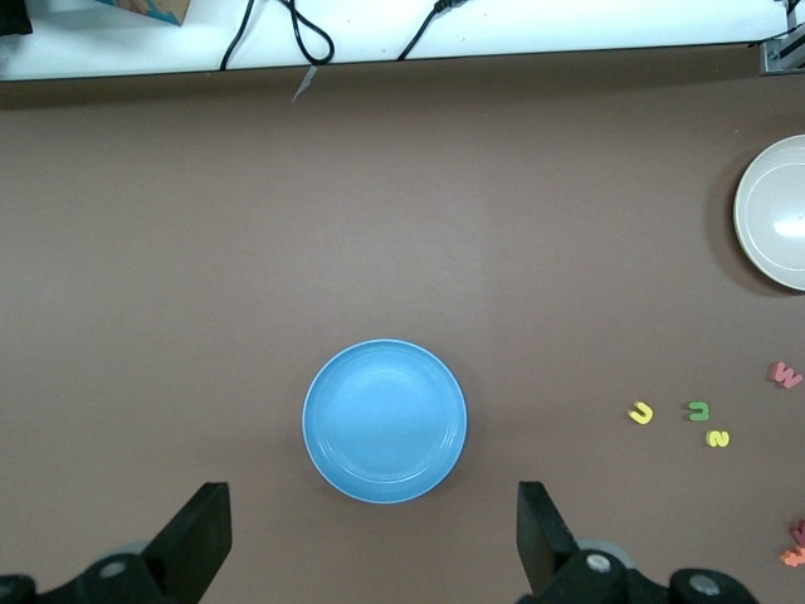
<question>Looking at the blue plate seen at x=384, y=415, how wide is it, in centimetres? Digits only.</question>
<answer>19.7</answer>
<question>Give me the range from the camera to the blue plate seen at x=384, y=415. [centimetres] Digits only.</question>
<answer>60.3</answer>
